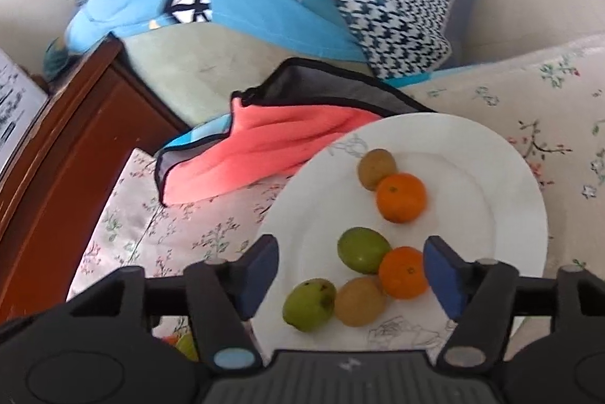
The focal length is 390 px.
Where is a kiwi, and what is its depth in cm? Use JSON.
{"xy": [377, 169], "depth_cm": 25.9}
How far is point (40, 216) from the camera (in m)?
0.359
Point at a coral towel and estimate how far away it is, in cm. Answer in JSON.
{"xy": [271, 146], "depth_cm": 35.1}
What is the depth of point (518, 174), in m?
0.216
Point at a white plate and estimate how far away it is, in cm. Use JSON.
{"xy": [486, 166], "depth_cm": 23.5}
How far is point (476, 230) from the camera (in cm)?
21.8
